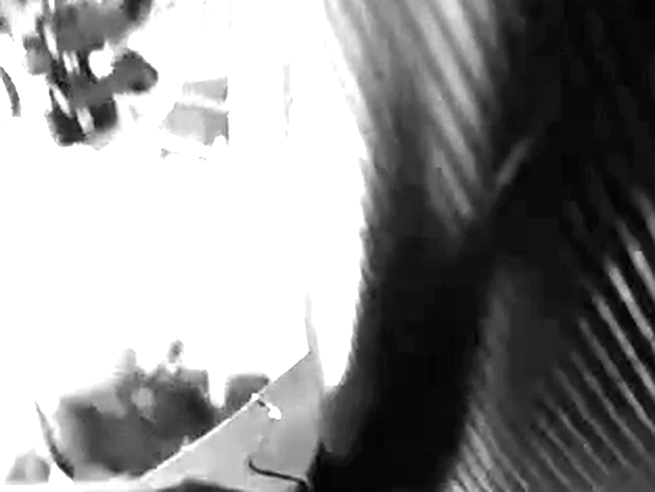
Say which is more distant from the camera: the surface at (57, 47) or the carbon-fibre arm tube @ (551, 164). The surface at (57, 47) is further.
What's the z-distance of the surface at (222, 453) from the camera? 6.4 centimeters, roughly.
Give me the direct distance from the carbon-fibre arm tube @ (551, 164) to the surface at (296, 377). Looks like 4.7 centimeters.
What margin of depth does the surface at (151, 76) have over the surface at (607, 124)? Something like 63.7 centimeters.
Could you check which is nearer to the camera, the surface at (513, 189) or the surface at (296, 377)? The surface at (513, 189).
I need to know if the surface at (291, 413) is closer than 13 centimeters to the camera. Yes
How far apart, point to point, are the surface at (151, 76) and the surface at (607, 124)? It comes to 68.1 centimeters.
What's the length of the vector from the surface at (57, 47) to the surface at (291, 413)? I'd say 63.5 centimeters.
